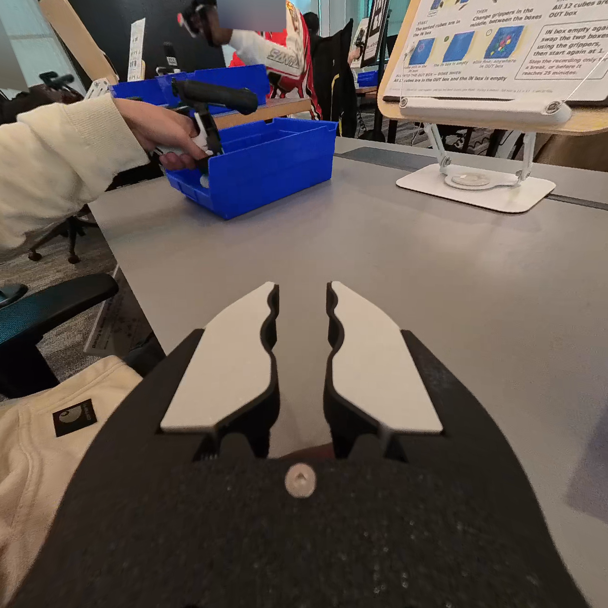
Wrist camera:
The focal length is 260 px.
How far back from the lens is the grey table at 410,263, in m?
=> Close to 0.315 m.
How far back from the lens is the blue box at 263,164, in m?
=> Close to 0.434 m.
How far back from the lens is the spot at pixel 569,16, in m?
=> Close to 0.280 m.
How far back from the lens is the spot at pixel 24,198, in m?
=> Close to 0.336 m.
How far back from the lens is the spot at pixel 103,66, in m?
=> Close to 0.893 m.
